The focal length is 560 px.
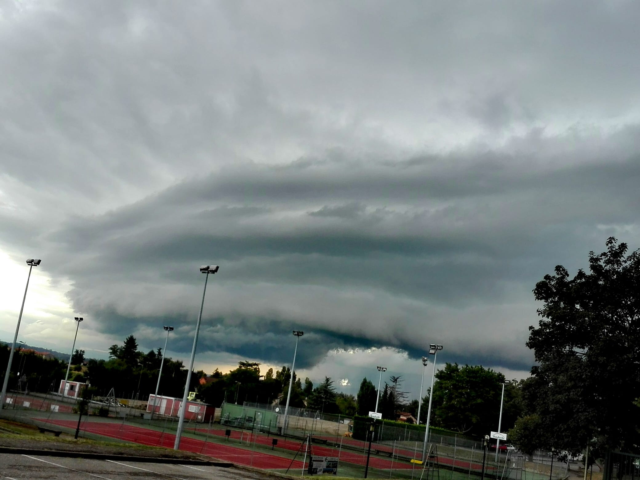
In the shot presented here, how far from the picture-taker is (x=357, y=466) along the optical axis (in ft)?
137

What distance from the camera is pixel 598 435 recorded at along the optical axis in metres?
26.1

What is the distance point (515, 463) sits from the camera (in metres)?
47.1

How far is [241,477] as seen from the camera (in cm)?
2497

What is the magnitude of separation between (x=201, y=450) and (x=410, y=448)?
26.3 m

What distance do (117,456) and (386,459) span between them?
33.9 metres

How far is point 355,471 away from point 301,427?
35.7m

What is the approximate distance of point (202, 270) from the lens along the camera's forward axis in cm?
3700

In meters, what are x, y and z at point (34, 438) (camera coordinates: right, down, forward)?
(-12.83, 8.91, 25.12)

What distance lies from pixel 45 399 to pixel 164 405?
1512 cm

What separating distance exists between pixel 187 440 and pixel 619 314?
3435cm

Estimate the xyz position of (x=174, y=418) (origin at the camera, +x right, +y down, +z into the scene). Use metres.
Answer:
(-18.72, 22.94, 71.81)

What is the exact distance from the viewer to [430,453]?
36.6 meters

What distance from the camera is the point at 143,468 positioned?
22656 mm

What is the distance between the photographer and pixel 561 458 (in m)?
30.6

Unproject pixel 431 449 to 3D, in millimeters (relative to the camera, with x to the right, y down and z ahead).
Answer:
(7225, 13583, 36281)

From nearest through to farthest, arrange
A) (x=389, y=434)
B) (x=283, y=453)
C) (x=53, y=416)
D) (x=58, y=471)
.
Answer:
(x=58, y=471)
(x=283, y=453)
(x=53, y=416)
(x=389, y=434)

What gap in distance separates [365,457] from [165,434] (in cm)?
1827

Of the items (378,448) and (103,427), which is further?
(378,448)

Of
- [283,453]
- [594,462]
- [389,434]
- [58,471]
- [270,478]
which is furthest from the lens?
[389,434]

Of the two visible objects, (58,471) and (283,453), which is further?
(283,453)

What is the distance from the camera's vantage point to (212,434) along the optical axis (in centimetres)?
5641

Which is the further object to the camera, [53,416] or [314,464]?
[53,416]
